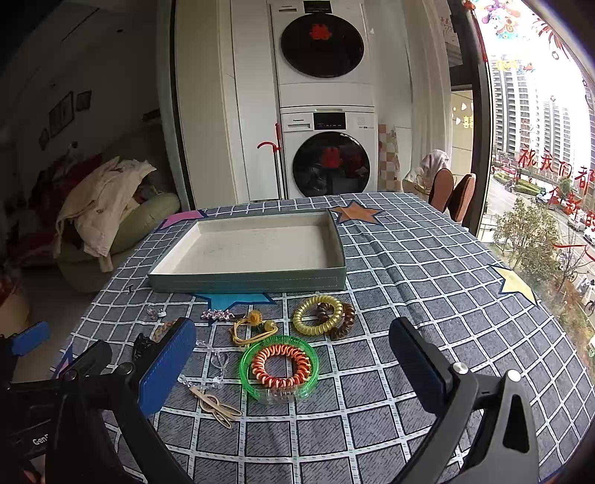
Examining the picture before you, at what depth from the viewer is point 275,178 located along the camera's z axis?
4.757 ft

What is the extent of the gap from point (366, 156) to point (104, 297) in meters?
1.467

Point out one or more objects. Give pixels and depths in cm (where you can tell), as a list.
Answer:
- yellow coil tie (317,314)
- green bangle (280,369)
- empty shallow grey-green box (245,282): 29.3 cm
- beige clip (216,406): 16.5 cm
- yellow flower tie (254,327)

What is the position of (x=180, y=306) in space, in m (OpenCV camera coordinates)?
(-0.155, 0.073, 0.288)

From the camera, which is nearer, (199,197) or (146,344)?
(146,344)

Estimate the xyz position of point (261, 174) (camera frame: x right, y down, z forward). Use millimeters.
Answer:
(-199, -530, 1441)

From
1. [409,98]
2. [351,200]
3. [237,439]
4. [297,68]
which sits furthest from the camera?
[409,98]

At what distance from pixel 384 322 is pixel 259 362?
14.2 centimetres

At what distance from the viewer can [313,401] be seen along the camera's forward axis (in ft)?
0.556

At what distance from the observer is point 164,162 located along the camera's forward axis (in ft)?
3.888

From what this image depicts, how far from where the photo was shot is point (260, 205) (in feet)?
1.994

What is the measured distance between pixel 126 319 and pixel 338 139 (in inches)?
54.63

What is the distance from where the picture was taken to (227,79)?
94.0 centimetres

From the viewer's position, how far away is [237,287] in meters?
0.299

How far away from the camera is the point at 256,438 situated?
14.0 centimetres

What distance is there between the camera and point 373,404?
6.22 inches

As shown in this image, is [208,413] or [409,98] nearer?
[208,413]

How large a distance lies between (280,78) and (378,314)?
141.0 cm
